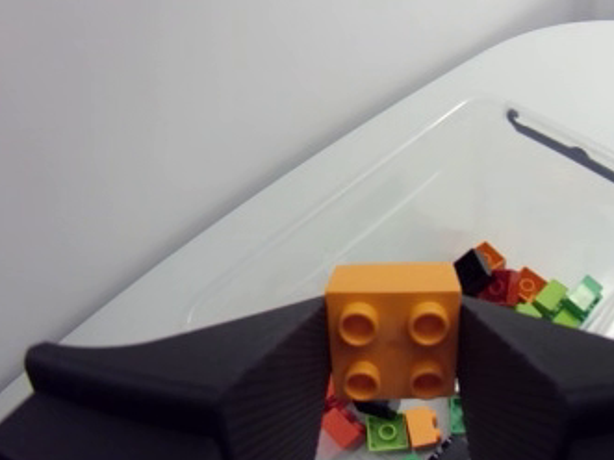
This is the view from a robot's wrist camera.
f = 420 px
Need depth of the orange brick located at (x=396, y=331) from the camera.
0.099 metres.

How far does the spot at pixel (x=206, y=321) lie from the point of view of this shot?
0.248 metres.

Which is farther away in this picture, the spot at pixel (x=518, y=316) or the spot at pixel (x=529, y=240)?
The spot at pixel (x=529, y=240).

